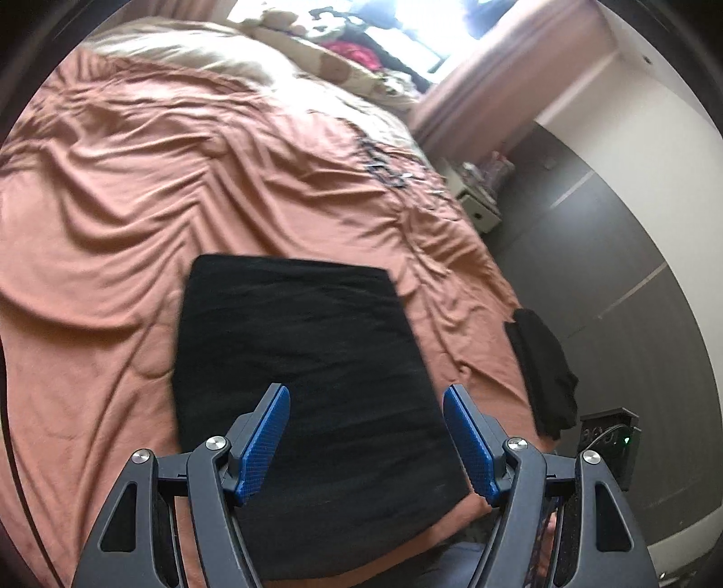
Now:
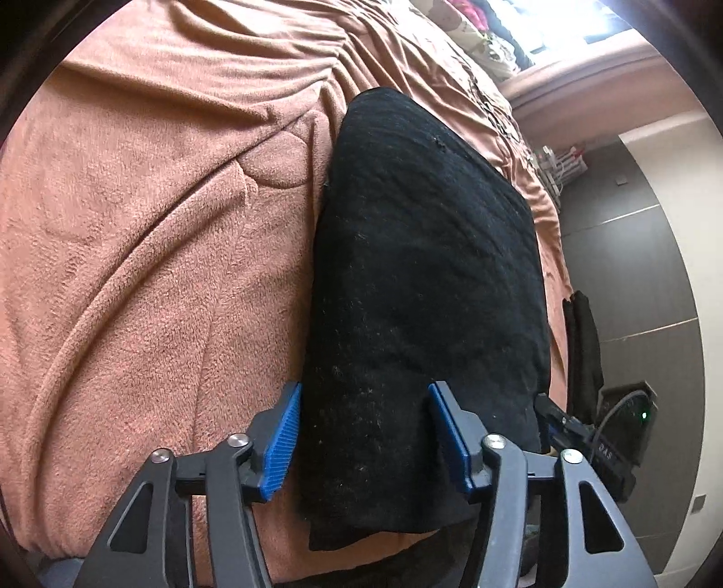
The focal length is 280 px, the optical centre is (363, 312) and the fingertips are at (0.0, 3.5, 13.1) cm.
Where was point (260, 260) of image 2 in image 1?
[159, 430]
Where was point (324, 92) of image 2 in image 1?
[180, 264]
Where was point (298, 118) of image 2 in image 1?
[160, 308]
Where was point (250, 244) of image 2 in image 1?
[150, 422]
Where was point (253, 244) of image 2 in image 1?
[152, 421]
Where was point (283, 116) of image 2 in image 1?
[147, 316]
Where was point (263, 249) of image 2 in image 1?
[159, 423]
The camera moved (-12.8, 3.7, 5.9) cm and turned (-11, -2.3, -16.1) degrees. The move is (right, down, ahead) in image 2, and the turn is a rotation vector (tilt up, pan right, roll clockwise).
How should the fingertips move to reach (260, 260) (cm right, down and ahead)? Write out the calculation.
Same point in image 1: (159, 430)
Lens distortion: too large to triangulate
Estimated depth ≈ 12.6 cm
Right of the camera ≈ -4.9 cm
Down from the camera ≈ -2.5 cm
From the fingertips = (right, down, depth) - fingertips = (-4.9, -2.5, 12.6) - (0.0, 3.5, 13.1) = (-4.9, -6.0, -0.5) cm
Would closing now pinch that exact spot? no
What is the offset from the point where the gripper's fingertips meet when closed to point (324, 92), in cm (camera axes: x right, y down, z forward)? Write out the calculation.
Same point in image 1: (180, 264)
Lens distortion: too large to triangulate
Estimated depth ≈ 18.6 cm
Right of the camera ≈ -3.4 cm
Down from the camera ≈ -19.2 cm
From the fingertips = (right, down, depth) - fingertips = (-3.4, -19.2, 18.6) - (0.0, 3.5, 13.1) = (-3.4, -22.7, 5.5) cm
Would closing now pinch that exact spot? no
